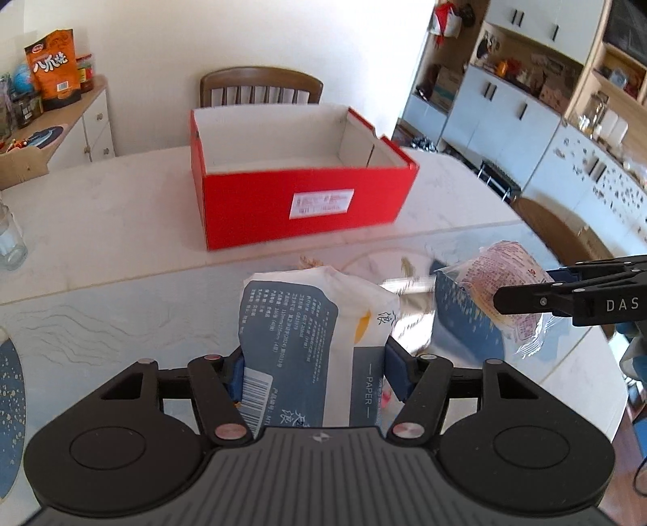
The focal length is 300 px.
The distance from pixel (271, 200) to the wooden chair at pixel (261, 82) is eighty-seven centimetres.
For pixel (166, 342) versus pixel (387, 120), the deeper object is pixel (387, 120).
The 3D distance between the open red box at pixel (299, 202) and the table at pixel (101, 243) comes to twenty-seven centimetres.
